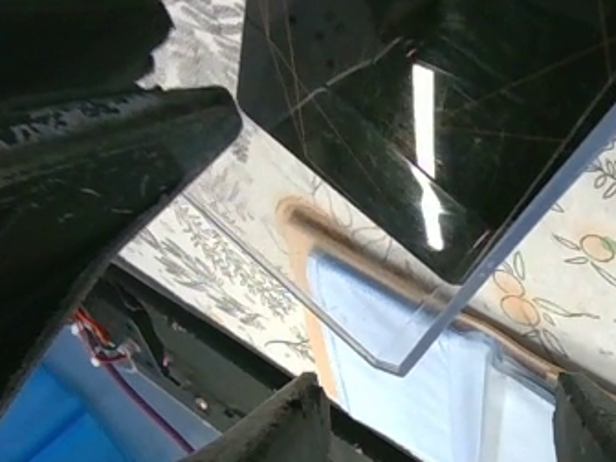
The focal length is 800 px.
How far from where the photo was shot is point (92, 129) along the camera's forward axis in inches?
3.83

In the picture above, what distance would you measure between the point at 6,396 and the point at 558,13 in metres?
0.087

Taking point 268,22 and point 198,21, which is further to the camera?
point 198,21

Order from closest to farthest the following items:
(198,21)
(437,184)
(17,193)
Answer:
1. (17,193)
2. (437,184)
3. (198,21)

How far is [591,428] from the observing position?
105 millimetres

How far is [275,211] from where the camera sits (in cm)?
27.5

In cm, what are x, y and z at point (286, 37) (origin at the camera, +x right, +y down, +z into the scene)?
(-0.3, -2.9, 12.6)

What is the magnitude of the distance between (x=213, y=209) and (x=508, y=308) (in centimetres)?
13.5

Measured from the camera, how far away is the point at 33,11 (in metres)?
0.106

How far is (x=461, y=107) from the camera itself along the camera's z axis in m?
0.106

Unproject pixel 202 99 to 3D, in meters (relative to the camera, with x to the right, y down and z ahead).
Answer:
(-0.013, -0.017, 0.110)

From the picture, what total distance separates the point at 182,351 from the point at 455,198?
0.366 meters

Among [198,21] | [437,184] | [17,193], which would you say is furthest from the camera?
[198,21]

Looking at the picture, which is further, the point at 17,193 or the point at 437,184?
the point at 437,184

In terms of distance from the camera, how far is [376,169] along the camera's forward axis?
0.128 metres

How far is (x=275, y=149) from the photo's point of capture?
0.249m

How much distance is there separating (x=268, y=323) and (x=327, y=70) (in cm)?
23.6

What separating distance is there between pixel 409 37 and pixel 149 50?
4.1 centimetres

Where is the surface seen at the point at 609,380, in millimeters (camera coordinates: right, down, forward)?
(81, 40, 202)

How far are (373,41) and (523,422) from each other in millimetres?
156

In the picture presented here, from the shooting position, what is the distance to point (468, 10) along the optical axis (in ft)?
0.315

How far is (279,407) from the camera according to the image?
121mm
